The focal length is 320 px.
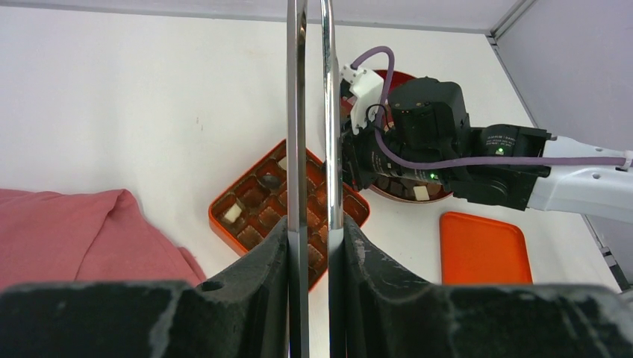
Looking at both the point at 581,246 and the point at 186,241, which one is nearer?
the point at 186,241

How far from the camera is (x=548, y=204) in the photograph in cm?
31.3

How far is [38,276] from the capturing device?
362 millimetres

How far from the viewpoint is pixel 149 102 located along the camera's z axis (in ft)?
1.761

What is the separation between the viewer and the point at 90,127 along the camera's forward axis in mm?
493

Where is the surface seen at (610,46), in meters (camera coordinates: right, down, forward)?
(0.633, -0.293, 0.701)

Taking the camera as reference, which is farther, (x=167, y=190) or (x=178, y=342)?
(x=167, y=190)

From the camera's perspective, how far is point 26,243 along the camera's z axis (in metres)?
0.370

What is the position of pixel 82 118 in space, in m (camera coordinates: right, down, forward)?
(-0.371, -0.095, 0.495)

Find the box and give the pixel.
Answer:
(254, 216)

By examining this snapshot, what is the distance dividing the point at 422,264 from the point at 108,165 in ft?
1.727

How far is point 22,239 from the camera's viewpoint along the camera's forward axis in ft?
1.215

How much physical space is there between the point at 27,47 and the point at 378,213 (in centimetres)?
63.9

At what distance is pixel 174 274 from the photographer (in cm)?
42.2

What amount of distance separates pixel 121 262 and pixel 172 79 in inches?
12.94

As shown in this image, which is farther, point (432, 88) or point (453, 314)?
point (432, 88)

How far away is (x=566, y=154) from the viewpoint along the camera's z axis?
302mm

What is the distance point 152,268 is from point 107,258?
0.174 ft
